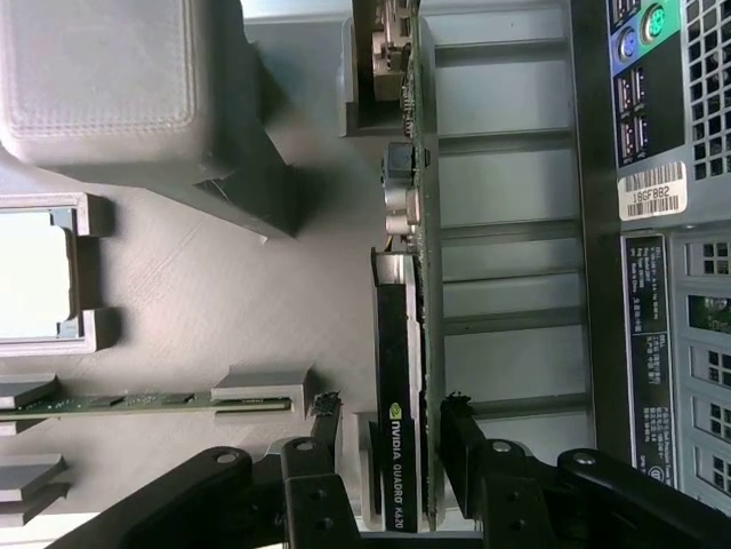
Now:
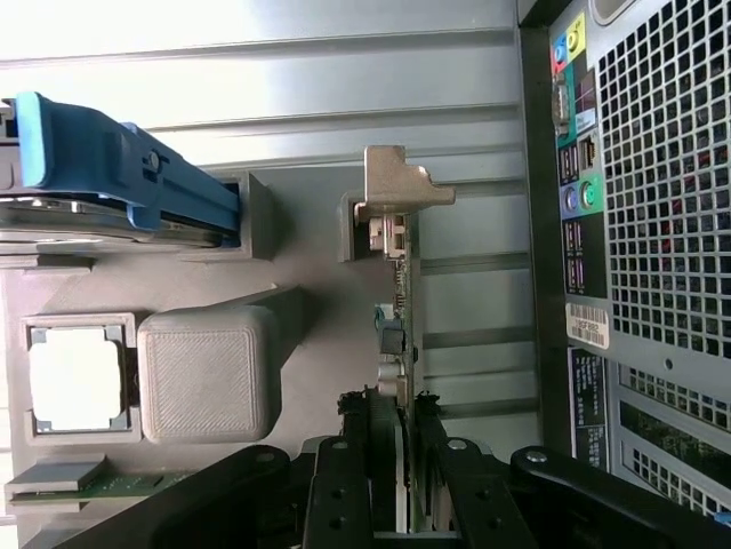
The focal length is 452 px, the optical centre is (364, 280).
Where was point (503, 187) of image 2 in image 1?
[538, 51]
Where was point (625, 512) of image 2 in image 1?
on the gripper
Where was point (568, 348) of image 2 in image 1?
[621, 237]
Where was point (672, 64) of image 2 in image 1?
out of view
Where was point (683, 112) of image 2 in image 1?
out of view
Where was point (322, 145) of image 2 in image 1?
[319, 0]
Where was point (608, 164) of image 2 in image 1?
out of view
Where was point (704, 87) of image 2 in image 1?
out of view
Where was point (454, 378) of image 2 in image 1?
[479, 283]
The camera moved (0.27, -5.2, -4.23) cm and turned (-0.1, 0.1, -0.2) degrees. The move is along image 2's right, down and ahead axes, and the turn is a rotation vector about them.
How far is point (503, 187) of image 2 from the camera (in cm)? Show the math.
Same point in image 1: (538, 51)
Lens distortion: small
Without the rotation = (538, 51) rotated by (0.1, -0.1, 0.2) degrees = (538, 51)
Shift in y = 51 − 187 = -136 px
Pixels from centre = 51 − 280 = -229 px
Depth = (focal length × move down − pixels from centre × move ahead) / shift = (452 × (-5.2) − (-229) × (-4.23)) / (-136) = (-2350.4 − 968.67) / (-136) = -3319.07 / (-136) = 24.4 cm
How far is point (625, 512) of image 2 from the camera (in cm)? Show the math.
Same point in image 1: it moves with the camera, so can't triangulate
Estimated depth ≈ 8.2 cm
